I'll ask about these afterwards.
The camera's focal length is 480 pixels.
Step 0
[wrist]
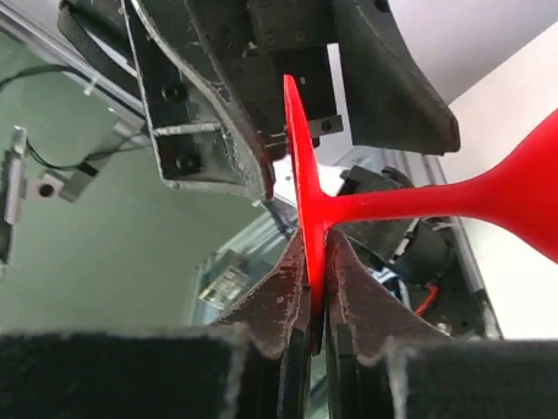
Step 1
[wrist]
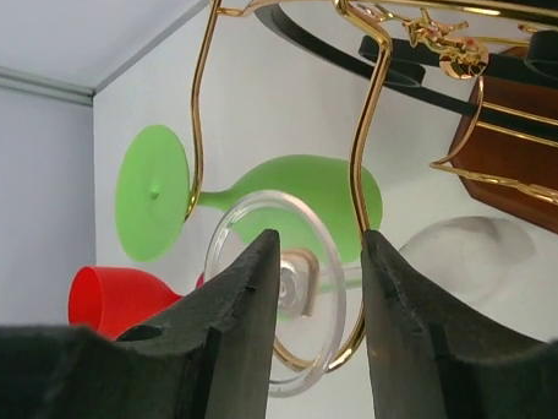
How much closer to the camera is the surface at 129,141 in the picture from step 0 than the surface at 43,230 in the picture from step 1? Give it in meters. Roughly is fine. 0.15
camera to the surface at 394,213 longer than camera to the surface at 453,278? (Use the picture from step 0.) no
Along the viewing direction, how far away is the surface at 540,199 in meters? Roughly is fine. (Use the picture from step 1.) 0.35
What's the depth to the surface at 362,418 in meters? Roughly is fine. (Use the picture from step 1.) 0.47
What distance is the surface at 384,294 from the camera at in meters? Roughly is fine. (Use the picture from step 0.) 0.09
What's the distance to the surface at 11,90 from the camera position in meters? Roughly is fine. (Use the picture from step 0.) 0.72
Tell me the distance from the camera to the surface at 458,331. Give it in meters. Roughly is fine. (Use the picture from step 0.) 0.44
